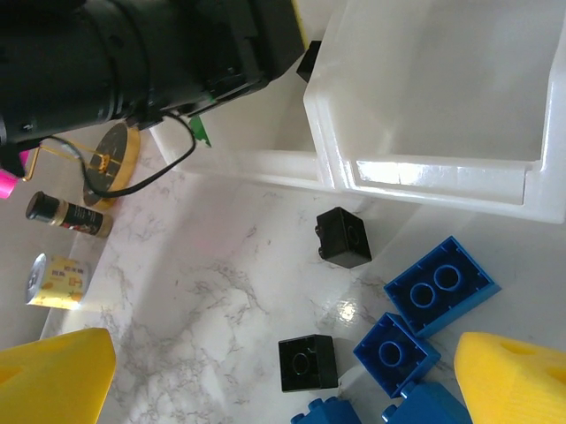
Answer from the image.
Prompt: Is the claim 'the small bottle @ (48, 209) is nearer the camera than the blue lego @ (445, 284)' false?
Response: Yes.

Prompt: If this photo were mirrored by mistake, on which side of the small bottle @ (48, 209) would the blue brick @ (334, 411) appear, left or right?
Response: Left.

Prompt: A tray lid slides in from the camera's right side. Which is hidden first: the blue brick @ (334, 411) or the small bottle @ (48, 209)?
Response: The blue brick.

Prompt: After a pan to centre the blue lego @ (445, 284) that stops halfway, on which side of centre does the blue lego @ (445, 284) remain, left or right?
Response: Right.

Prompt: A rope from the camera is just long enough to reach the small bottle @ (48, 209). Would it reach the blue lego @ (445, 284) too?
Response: Yes.

